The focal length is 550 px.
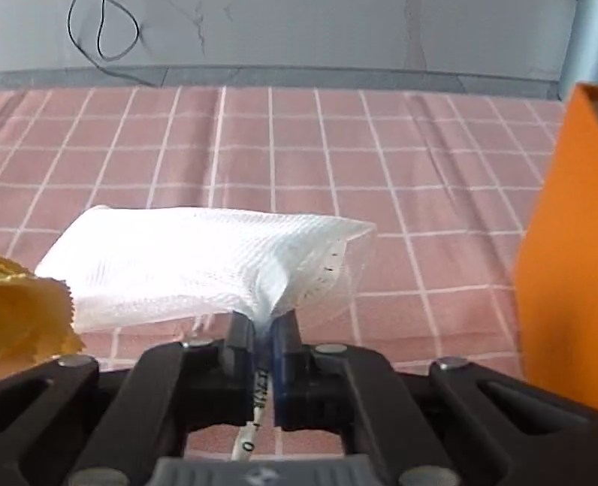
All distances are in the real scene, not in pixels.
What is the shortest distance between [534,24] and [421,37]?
13.13 inches

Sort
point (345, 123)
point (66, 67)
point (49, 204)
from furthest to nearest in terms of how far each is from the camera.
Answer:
point (66, 67) > point (345, 123) > point (49, 204)

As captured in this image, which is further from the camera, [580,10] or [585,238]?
[580,10]

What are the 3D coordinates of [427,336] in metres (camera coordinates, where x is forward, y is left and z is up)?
(0.266, -0.062, -0.046)

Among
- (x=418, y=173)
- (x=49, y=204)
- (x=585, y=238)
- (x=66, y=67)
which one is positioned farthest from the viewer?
(x=66, y=67)

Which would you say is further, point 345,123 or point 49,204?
point 345,123

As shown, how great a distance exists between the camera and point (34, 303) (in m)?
0.165

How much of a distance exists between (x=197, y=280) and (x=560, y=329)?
0.496 ft

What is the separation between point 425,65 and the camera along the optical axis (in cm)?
144.8

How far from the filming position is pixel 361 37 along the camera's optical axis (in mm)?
1388

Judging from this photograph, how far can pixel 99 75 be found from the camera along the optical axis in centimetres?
138.4

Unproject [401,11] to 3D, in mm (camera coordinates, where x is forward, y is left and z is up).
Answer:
(1347, -271, 588)

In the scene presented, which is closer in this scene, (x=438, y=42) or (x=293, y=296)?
(x=293, y=296)

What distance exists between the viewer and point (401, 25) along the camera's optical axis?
1.374 metres

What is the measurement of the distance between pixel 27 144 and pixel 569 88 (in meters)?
1.399

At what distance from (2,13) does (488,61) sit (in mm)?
1344

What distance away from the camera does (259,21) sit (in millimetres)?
1349

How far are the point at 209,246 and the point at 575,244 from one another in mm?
149

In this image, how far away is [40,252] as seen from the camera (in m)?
0.298

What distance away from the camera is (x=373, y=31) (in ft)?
4.534

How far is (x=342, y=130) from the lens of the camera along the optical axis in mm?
411

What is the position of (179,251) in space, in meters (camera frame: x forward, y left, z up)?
(0.148, 0.032, -0.002)

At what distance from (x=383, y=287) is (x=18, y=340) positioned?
0.185m
